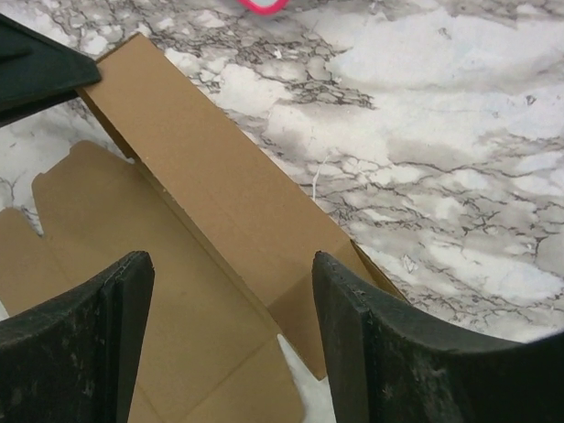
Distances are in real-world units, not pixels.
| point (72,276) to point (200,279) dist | 9.9 cm |
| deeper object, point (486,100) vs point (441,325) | point (486,100) |
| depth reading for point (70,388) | 7.7 cm |
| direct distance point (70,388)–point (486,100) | 30.7 cm |
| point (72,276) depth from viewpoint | 28.0 cm |
